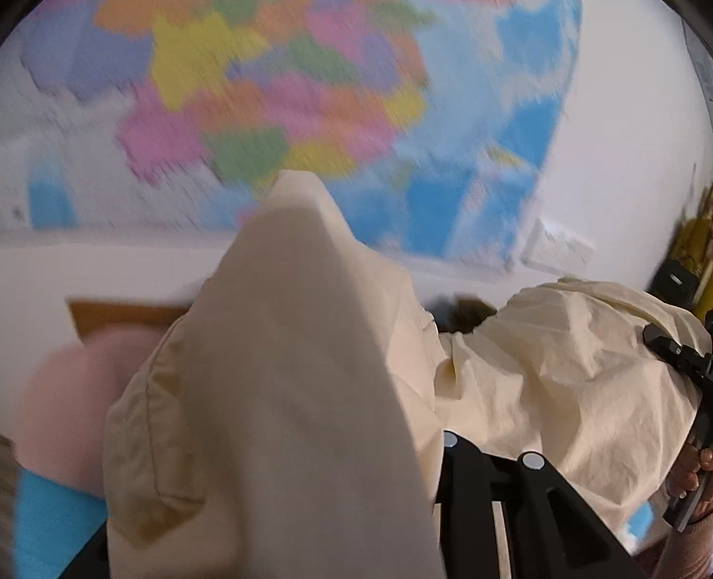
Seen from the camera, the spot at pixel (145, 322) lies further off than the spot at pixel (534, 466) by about 27.3 centimeters.
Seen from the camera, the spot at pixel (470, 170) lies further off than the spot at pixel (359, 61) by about 10.8 centimeters.
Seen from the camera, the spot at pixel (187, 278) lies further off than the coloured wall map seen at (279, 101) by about 7.5 centimeters.
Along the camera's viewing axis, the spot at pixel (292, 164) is 30.1 centimeters out.
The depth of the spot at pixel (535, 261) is 49.2 centimeters.
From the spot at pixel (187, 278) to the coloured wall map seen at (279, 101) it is 24.0 centimeters.
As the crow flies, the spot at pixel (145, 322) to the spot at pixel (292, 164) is 29.3 centimeters.
